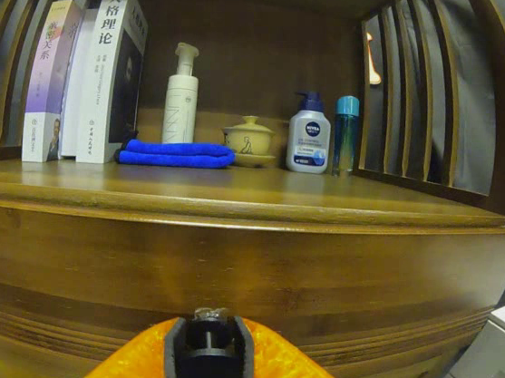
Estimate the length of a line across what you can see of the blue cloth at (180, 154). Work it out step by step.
Physical size ≈ 13.3 cm
Opposite edges: (119, 151), (233, 157)
Size in the image = √((233 − 119)² + (157 − 151)²) = 114 px
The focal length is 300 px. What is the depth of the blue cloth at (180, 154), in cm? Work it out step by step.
Depth = focal length × physical size ÷ size in the image = 300 × 13.3 ÷ 114 = 35.0 cm
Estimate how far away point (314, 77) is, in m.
0.471
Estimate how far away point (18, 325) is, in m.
0.154
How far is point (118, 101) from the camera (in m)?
0.337
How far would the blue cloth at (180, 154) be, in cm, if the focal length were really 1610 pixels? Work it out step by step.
Depth = focal length × physical size ÷ size in the image = 1610 × 13.3 ÷ 114 = 187.8 cm
